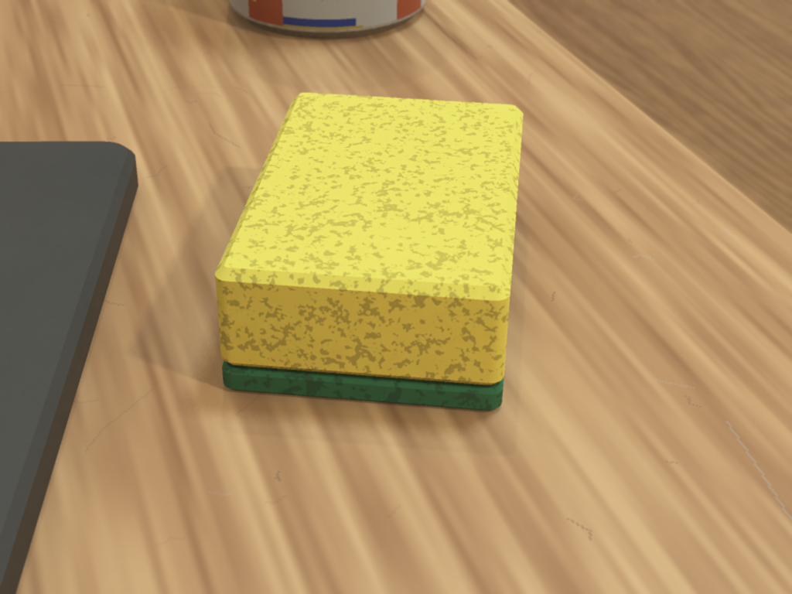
### So how far away from us is the spot at pixel <379, 125> in this picture, in inches? Number only.
12.4

### How much further from the camera does the spot at pixel <232, 220> appear to be than the spot at pixel <33, 328>, in inches? Number only.
2.6

### Which is the far one, the sponge located at <376, 254> or the spot at pixel <121, 50>?
spot at pixel <121, 50>

